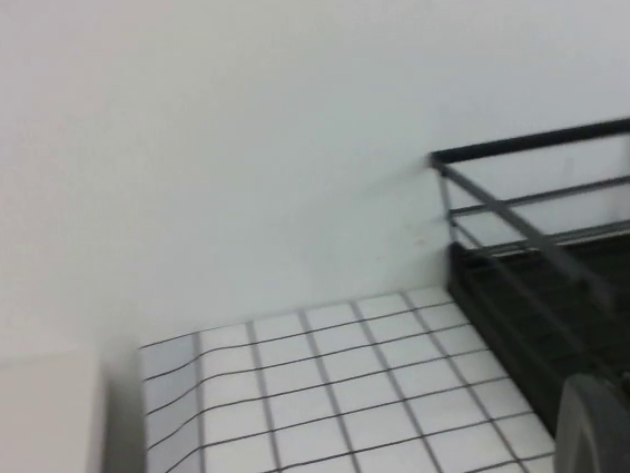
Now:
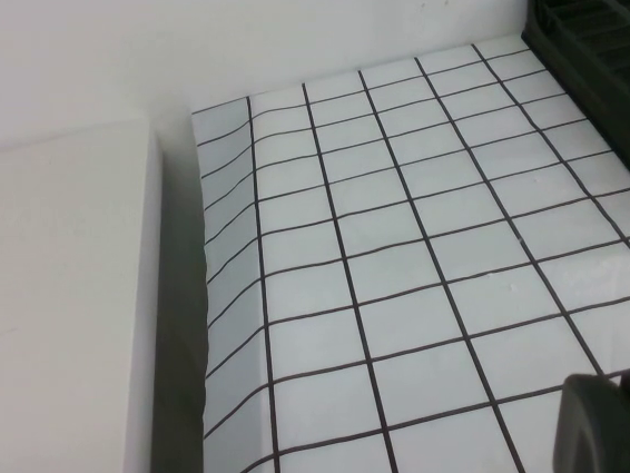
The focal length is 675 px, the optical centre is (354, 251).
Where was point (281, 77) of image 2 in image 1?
[229, 315]
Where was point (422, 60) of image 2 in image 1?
[360, 305]
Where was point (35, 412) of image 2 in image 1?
out of view
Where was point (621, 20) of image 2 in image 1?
[532, 285]
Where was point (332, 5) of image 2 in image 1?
[282, 257]
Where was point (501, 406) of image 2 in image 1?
out of view
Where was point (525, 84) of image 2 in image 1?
[453, 336]
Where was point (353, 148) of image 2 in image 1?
[297, 393]
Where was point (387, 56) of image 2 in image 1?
[329, 300]
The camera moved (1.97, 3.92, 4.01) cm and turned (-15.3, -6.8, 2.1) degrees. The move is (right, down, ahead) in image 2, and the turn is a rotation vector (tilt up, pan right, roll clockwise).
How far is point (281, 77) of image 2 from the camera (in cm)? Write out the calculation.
Match in image 1: (229, 315)
Lens distortion: small
Corrected for the turn = (229, 315) rotated by (15.3, 6.8, -2.1) degrees = (309, 137)
Disparity in y = 137 − 77 = 60 px
Pixels from centre = 137 − 251 = -114 px
Depth = (focal length × move down − pixels from centre × move ahead) ÷ disparity = (675 × 3.92 − (-114) × 4.01) ÷ 60 = (2646 − (-457.14)) ÷ 60 = 3103.14 ÷ 60 = 51.7 cm
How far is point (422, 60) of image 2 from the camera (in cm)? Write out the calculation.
Match in image 1: (360, 305)
Lens distortion: small
Corrected for the turn = (360, 305) rotated by (15.3, 6.8, -2.1) degrees = (440, 121)
Disparity in y = 121 − 60 = 61 px
Pixels from centre = 121 − 251 = -130 px
Depth = (focal length × move down − pixels from centre × move ahead) ÷ disparity = (675 × 3.92 − (-130) × 4.01) ÷ 61 = (2646 − (-521.3)) ÷ 61 = 3167.3 ÷ 61 = 51.9 cm
